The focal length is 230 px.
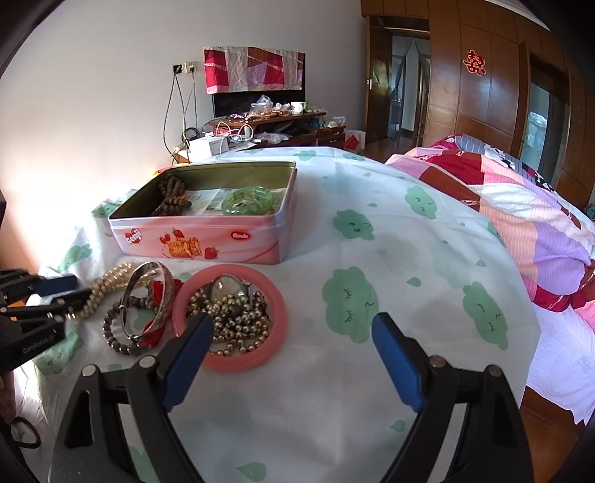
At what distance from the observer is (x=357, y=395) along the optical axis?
4.16 inches

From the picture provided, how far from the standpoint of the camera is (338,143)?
1921mm

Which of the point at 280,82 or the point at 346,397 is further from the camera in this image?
the point at 280,82

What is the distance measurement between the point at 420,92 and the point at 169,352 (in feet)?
17.057

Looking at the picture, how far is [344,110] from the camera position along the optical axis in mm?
2320

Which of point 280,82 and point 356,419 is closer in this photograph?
point 356,419

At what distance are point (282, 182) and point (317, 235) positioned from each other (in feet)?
0.379

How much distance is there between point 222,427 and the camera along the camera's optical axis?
0.093 meters

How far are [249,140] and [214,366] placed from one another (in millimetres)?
1408

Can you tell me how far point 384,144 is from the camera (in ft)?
10.139

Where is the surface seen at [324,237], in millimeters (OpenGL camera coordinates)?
(33, 16, -226)

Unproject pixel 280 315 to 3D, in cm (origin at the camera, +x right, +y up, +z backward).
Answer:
(-0.7, -4.1, -14.7)

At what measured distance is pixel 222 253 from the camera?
0.195m

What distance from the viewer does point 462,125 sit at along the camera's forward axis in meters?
1.807

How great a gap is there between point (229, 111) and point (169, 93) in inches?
18.41

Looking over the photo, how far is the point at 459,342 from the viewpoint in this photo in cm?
11.9

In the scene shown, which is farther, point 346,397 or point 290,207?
point 290,207
